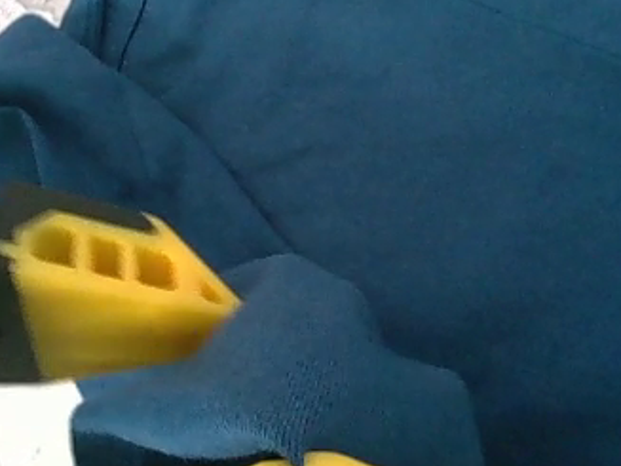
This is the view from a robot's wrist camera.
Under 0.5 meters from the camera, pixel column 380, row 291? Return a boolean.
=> true
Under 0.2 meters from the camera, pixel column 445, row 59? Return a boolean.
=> false
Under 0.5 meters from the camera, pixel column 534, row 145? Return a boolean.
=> true
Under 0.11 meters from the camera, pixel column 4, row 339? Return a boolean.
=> false
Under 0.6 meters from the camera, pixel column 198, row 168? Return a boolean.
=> true
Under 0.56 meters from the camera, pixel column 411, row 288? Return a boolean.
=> true
